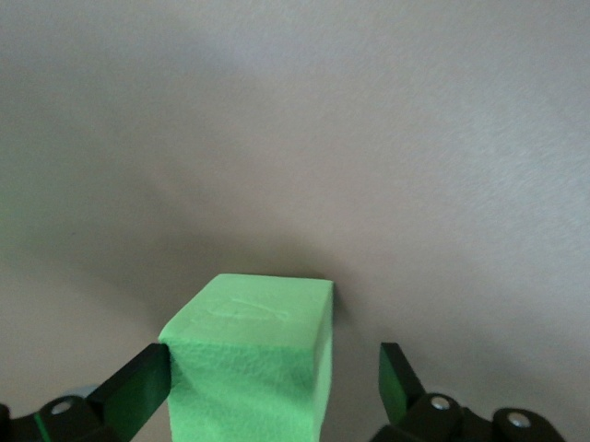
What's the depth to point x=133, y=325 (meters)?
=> 0.200 m
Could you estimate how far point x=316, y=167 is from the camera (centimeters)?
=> 16.7 cm
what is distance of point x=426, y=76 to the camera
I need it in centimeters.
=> 15.2 cm
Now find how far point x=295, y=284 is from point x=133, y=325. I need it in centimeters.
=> 10.0 cm
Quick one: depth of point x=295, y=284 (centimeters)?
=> 17.2 cm
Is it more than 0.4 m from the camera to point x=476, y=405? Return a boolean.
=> False
